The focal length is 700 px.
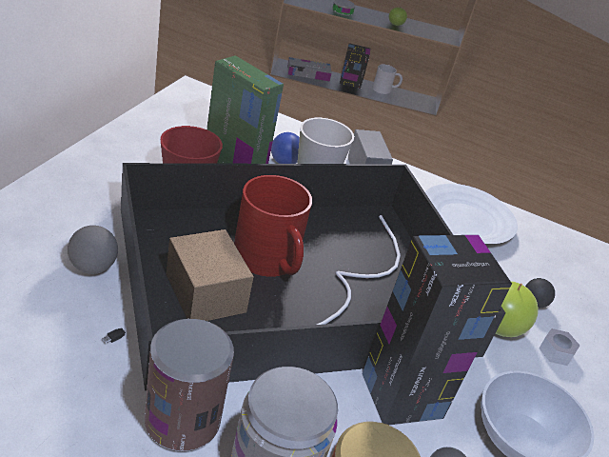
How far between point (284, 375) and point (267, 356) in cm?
11.1

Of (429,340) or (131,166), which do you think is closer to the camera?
(429,340)

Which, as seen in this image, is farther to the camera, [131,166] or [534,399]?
[131,166]

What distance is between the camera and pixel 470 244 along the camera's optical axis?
0.668 meters

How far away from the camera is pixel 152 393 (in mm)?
629

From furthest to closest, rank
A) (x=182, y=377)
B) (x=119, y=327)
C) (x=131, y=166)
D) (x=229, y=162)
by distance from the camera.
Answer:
(x=229, y=162) > (x=131, y=166) > (x=119, y=327) > (x=182, y=377)

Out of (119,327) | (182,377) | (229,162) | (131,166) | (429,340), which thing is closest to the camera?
(182,377)

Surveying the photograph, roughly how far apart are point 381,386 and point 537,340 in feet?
0.857

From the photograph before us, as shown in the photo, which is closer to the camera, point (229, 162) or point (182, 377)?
point (182, 377)

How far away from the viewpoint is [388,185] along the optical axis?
1025mm

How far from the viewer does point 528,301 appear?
842mm

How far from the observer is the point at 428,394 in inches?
28.16

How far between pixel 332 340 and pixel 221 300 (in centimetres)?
13.6

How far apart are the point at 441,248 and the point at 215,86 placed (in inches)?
16.80

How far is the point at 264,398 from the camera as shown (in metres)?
0.595

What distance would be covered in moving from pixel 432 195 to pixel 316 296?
31.0cm

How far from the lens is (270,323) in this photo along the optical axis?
2.666ft

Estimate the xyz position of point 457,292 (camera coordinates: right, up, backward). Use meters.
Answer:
(0.136, -0.057, -0.621)

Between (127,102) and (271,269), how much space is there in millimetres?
542

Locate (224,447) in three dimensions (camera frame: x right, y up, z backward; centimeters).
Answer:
(-7.8, -21.1, -67.5)

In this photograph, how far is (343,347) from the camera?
0.753 meters

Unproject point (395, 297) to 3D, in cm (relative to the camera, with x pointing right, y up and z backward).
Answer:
(9.1, -6.9, -69.9)

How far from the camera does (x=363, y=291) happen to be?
88.7 cm
